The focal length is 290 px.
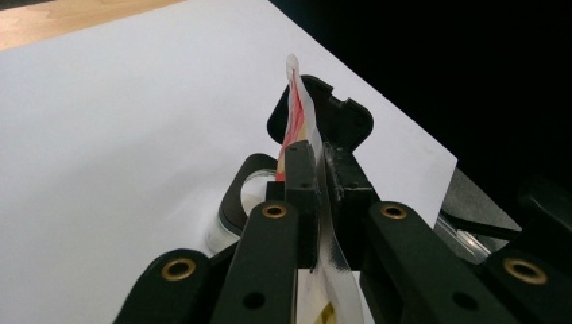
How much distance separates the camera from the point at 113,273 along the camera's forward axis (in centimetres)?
24.3

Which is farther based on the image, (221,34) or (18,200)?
(221,34)

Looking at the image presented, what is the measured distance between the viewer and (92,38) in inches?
13.84

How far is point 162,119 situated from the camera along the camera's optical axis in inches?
13.10

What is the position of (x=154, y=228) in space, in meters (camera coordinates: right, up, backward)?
(-0.123, -0.062, -0.272)

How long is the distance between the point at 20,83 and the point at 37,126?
5.5 cm

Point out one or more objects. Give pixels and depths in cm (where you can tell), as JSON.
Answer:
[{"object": "jar", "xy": [250, 193], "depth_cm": 24.0}, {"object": "lid", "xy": [331, 116], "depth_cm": 22.0}, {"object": "packet", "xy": [294, 107]}]

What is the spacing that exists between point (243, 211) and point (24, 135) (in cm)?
22.2

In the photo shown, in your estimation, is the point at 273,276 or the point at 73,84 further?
the point at 73,84

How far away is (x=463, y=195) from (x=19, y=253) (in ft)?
5.58

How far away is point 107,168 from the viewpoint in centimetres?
28.3

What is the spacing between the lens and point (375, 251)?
0.244ft

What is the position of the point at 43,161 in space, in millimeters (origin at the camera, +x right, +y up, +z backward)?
(-221, 1, -265)

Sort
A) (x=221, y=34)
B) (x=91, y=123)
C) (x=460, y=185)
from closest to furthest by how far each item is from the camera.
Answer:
(x=91, y=123), (x=221, y=34), (x=460, y=185)

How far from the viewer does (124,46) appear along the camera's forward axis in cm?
36.3

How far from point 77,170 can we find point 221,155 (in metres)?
0.14

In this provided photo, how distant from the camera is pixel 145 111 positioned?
32.9cm

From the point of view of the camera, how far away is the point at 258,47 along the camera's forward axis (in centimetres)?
45.8
